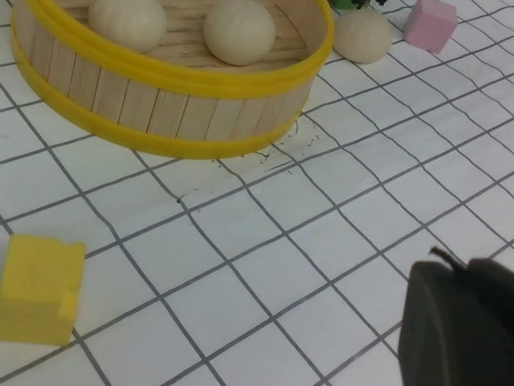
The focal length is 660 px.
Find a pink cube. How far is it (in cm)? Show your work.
Pixel: (432, 19)
Edges: (419, 47), (442, 2)
Apparent size = √((442 - 419)² + (47 - 2)²) = 51 px
Physical size ≈ 4.5 cm
Distance = focal length · physical size / apparent size = 660 · 4.5 / 51 = 58.2 cm
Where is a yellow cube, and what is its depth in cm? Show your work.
Pixel: (42, 277)
Edges: (32, 342), (47, 238)
Apparent size = √((47 - 32)² + (342 - 238)²) = 105 px
Physical size ≈ 4.7 cm
Distance = focal length · physical size / apparent size = 660 · 4.7 / 105 = 29.5 cm
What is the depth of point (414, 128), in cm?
52.7
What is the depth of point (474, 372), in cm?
8.5
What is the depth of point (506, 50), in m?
0.677
